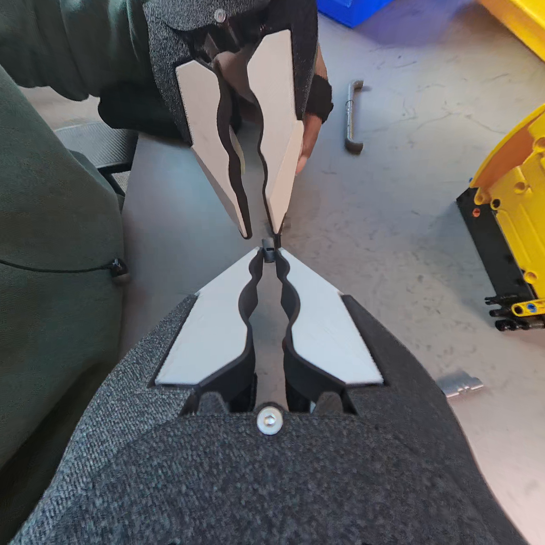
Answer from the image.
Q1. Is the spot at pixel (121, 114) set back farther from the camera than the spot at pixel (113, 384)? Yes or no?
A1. yes

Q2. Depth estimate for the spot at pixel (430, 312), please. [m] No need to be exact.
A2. 0.16 m

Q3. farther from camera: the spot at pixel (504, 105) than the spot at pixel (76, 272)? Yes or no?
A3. yes

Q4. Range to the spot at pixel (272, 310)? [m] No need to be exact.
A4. 0.18 m

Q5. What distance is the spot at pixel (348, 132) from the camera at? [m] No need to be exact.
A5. 0.21 m

